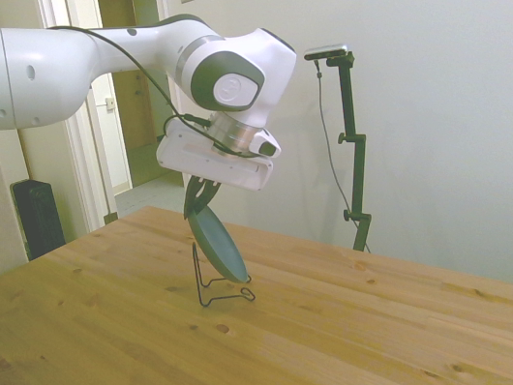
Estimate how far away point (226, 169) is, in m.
0.648
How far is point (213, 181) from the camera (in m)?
0.664
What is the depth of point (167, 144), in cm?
60.4
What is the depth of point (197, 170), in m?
0.638
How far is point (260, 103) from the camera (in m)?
0.566
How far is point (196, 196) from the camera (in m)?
0.676
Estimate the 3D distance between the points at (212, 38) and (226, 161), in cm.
20.9
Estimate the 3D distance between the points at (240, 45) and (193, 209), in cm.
30.6
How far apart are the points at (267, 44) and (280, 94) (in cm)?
8.2
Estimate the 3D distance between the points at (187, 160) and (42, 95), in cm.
27.8
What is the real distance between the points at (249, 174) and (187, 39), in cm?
25.4
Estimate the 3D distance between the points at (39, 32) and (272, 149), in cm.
37.9
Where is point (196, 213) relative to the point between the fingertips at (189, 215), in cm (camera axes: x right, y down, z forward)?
1.3, -0.5, -1.3
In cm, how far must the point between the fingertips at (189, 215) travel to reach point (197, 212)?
2.3
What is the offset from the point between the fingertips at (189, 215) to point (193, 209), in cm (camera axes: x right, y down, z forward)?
0.8, -1.3, -1.9
